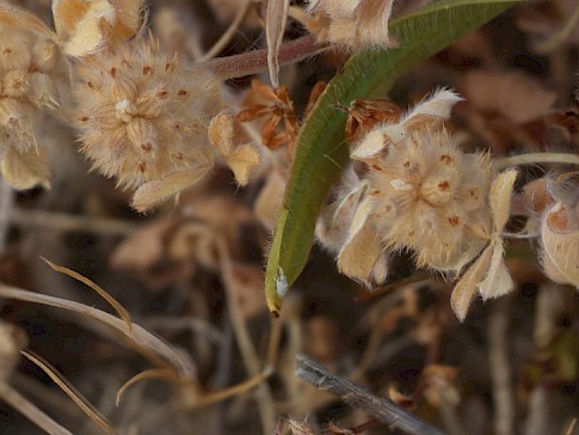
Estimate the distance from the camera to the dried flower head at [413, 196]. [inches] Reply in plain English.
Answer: The camera is 3 inches from the dried flower head at [413, 196].
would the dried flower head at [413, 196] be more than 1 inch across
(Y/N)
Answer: N
